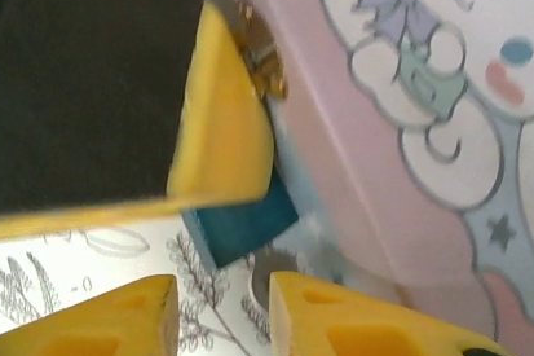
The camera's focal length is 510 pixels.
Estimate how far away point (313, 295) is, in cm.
8.1
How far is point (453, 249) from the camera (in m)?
0.09
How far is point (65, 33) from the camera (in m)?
0.07
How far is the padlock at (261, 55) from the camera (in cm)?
10.5
